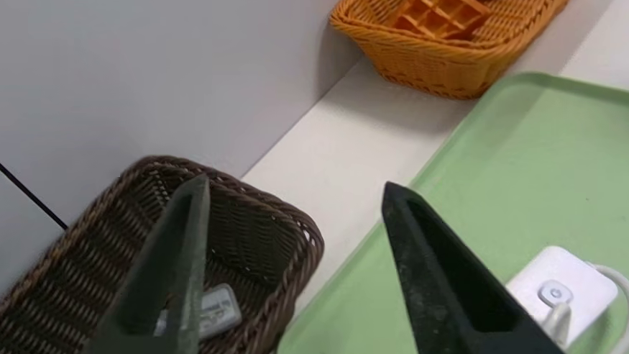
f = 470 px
At what distance from the camera does the small pale packet at (218, 313) appear?
(A) 14 inches
(B) 26 inches
=> A
Going by depth from the camera, is the spot at pixel (345, 121) the nearer one relative to the spot at pixel (594, 273)?
(A) No
(B) Yes
=> A
What's the z-distance of the spot at pixel (122, 167) from the camera?
(A) 66 inches
(B) 31 inches
(C) 141 inches
(D) 15 inches
=> D
depth of the spot at pixel (72, 185)
(A) 9 inches
(B) 14 inches
=> B
distance from the spot at pixel (122, 167) to the small pale packet at (218, 313)?
(A) 2 inches
(B) 4 inches
(C) 6 inches
(D) 1 inch
=> C
What is the Euclidean distance between the spot at pixel (182, 109) and the spot at pixel (345, 121)?
(A) 12 inches
(B) 7 inches
=> B
Range to the spot at pixel (264, 263)?
(A) 14 inches
(B) 31 inches
(C) 3 inches
(D) 7 inches
=> A
